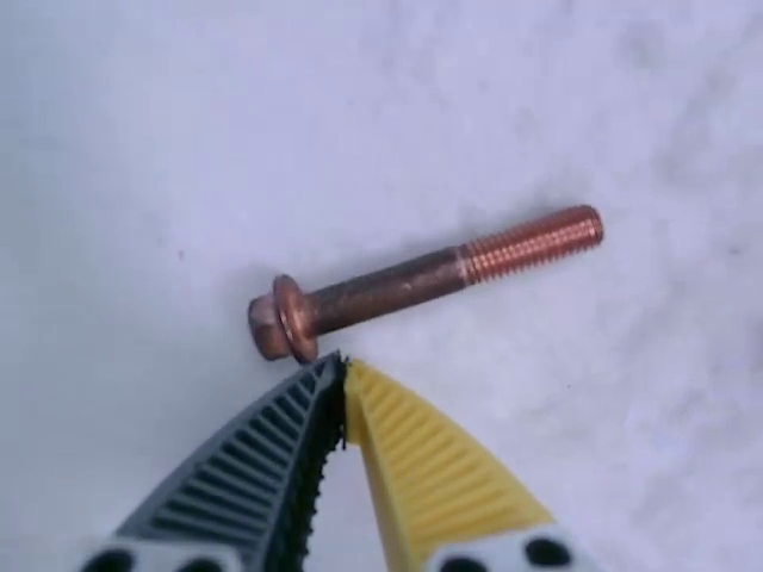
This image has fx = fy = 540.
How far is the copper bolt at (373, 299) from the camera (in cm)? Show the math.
True size ≈ 7.2 cm
Edges: (251, 329), (572, 253)
Apparent size = sqrt((572 - 251)^2 + (329 - 253)^2) = 330 px
Depth = focal length * true size / apparent size = 540 * 7.2 / 330 = 11.8 cm
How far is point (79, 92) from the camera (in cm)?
11.5
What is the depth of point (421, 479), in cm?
9.2
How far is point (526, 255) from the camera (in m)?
0.114
